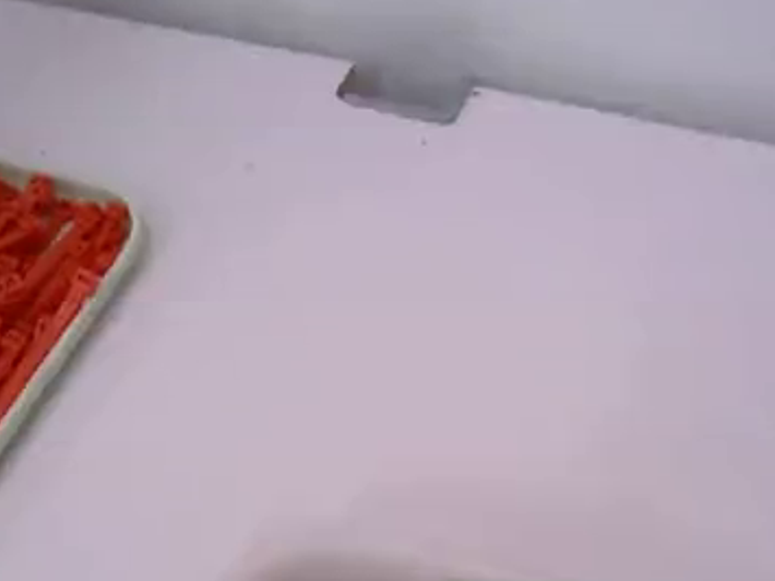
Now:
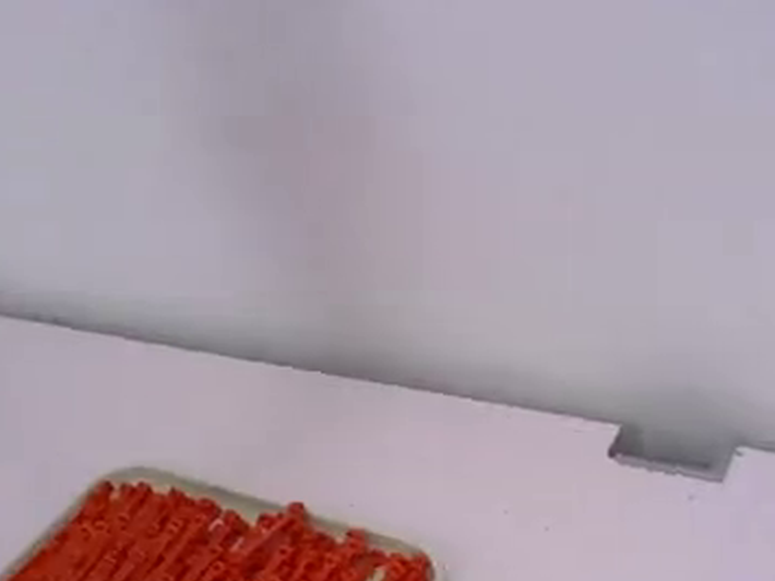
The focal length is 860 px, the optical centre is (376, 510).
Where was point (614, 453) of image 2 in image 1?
[343, 93]
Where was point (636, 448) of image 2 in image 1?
[372, 89]
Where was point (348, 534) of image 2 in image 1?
[31, 180]
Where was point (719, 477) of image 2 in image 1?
[451, 119]
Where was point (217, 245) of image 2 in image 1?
out of view
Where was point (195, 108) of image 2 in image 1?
out of view
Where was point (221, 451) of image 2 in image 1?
out of view
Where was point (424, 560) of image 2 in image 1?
[121, 208]
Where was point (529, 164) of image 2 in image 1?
out of view
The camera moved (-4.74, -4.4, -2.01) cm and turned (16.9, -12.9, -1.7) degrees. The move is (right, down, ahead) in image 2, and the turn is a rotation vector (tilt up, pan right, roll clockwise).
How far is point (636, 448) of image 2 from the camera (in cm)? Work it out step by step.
In image 1: (372, 89)
Lens distortion: small
Corrected for the turn = (372, 89) rotated by (-16.9, 12.9, 1.7) degrees = (570, 368)
Shift in y = 368 - 448 = -80 px
Pixels from centre = 368 - 510 = -142 px
Depth = (focal length * move down - pixels from centre * move ahead) / shift = (860 * (-4.4) - (-142) * (-2.01)) / (-80) = (-3784 - 285.42) / (-80) = -4069.42 / (-80) = 50.9 cm
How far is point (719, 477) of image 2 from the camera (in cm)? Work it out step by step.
In image 1: (451, 119)
Lens distortion: small
Corrected for the turn = (451, 119) rotated by (-16.9, 12.9, 1.7) degrees = (647, 391)
Shift in y = 391 - 477 = -86 px
Pixels from centre = 391 - 510 = -119 px
Depth = (focal length * move down - pixels from centre * move ahead) / shift = (860 * (-4.4) - (-119) * (-2.01)) / (-86) = (-3784 - 239.19) / (-86) = -4023.19 / (-86) = 46.8 cm
